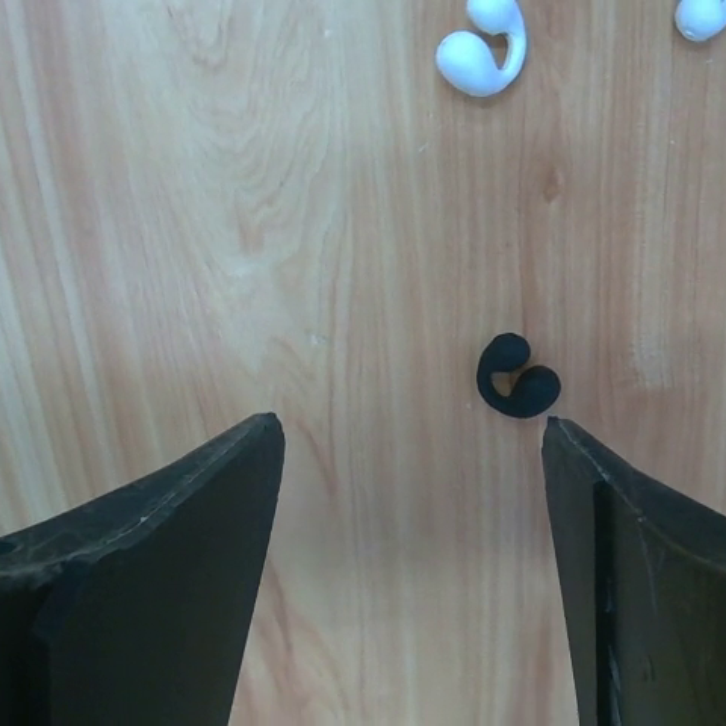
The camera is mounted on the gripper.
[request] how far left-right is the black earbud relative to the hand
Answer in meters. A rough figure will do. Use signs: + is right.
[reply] +0.04
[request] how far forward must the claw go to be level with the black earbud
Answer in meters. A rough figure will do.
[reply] 0.04
